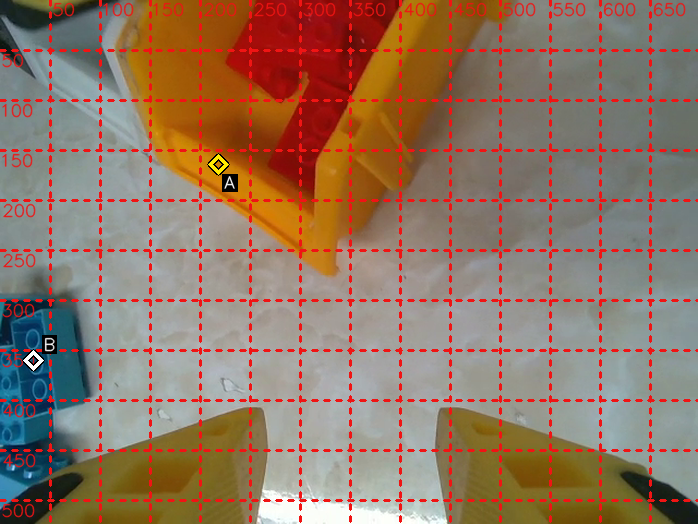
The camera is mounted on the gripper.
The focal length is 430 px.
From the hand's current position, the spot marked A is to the left.
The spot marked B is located 27cm from the end effector's fingertips.
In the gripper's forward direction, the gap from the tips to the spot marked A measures 13cm.
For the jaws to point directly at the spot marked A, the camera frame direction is up.
